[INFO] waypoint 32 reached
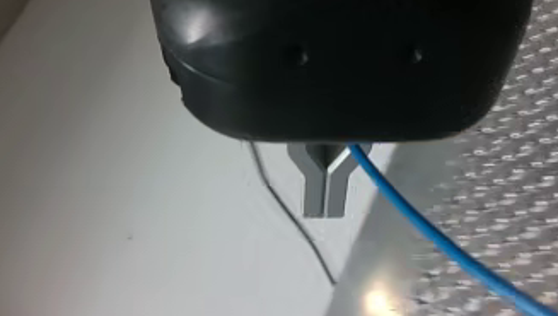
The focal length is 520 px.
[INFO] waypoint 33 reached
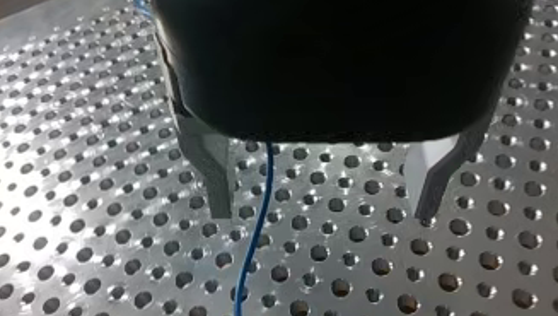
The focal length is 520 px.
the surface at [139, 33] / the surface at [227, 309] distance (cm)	24
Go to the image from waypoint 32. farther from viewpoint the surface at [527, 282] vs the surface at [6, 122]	surface at [6, 122]
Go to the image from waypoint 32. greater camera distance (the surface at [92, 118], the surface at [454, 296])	surface at [92, 118]
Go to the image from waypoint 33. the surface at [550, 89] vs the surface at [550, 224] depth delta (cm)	5
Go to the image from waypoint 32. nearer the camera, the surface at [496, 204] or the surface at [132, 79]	surface at [496, 204]
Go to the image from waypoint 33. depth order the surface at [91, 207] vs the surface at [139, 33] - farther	surface at [139, 33]
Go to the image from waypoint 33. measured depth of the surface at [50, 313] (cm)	24
